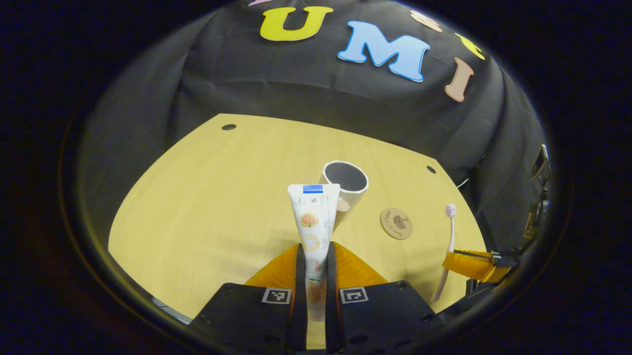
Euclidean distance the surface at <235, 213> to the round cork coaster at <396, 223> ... 35.8cm
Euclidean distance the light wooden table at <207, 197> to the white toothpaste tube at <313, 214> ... 29.4cm
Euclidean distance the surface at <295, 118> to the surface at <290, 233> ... 62.4cm
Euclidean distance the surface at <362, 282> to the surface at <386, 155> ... 61.5cm
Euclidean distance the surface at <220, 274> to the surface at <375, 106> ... 81.1cm
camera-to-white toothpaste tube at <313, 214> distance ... 10.9cm
